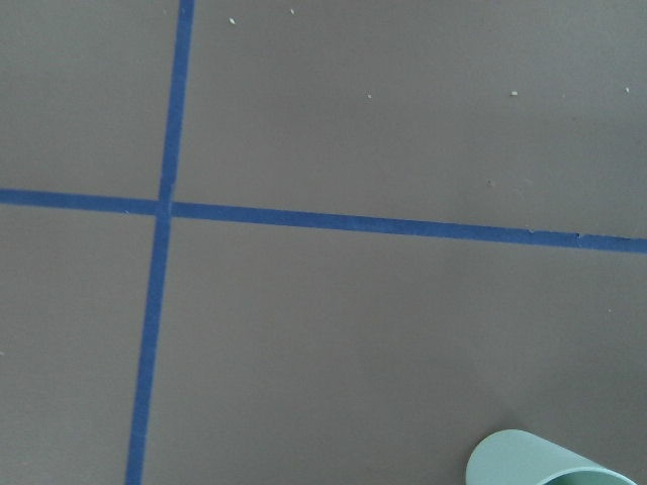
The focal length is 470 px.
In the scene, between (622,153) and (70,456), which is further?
(622,153)

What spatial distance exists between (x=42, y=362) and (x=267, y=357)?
13.5 centimetres

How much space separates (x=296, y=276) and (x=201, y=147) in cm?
10.0

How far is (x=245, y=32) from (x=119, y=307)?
0.189m

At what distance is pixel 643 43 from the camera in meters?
0.310

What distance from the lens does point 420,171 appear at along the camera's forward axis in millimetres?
299

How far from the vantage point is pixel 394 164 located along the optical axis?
0.299 meters

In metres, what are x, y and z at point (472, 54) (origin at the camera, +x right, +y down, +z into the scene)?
(0.096, -0.124, 0.305)

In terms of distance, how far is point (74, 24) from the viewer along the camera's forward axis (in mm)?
296

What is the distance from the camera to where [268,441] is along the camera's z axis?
0.934 feet

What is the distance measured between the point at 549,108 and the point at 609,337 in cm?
15.2

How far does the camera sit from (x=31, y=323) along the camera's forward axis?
28.4 centimetres

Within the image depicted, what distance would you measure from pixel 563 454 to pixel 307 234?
7.27 inches

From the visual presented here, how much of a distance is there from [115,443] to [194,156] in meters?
0.180

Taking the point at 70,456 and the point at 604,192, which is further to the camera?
the point at 604,192

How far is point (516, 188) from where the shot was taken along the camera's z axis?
11.83 inches

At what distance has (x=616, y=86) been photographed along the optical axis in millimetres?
307

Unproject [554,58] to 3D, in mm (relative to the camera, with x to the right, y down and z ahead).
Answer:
(151, -123, 307)

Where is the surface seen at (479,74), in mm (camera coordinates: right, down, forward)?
(101, -111, 304)

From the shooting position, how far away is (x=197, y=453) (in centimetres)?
28.3
